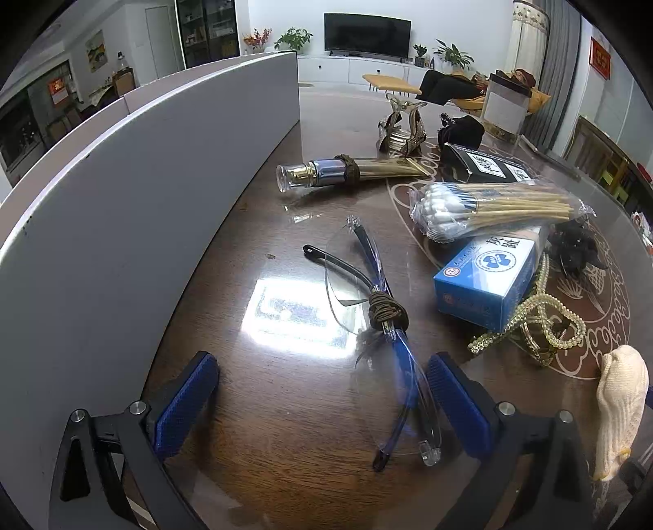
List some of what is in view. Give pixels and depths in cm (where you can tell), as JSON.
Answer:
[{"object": "gold beaded chain", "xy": [543, 322]}, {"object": "folded glasses", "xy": [380, 338]}, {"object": "long grey panel", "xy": [143, 212], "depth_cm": 9.1}, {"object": "desk", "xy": [286, 428], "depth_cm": 9.9}, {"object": "small glass spray bottle", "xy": [310, 175]}]

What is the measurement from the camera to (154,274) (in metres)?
0.108

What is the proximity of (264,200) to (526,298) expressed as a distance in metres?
0.192

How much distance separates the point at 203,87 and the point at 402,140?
20.0 cm

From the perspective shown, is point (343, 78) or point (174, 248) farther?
point (343, 78)

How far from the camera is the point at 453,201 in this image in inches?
4.85

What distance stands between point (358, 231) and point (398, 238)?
3.1 centimetres

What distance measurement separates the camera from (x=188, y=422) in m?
0.075

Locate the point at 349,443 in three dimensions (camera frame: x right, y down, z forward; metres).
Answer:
(0.013, 0.071, 0.094)

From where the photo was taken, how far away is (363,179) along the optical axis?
0.614 feet

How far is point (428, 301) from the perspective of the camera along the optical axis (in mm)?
133

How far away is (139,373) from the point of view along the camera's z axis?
100mm

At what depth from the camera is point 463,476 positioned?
0.079 meters

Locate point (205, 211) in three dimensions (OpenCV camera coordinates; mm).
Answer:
(-73, -45, 144)

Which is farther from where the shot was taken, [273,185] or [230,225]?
[273,185]

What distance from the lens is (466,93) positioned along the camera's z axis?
45.40 inches

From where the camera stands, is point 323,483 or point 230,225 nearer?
point 323,483

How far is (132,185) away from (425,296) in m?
0.159
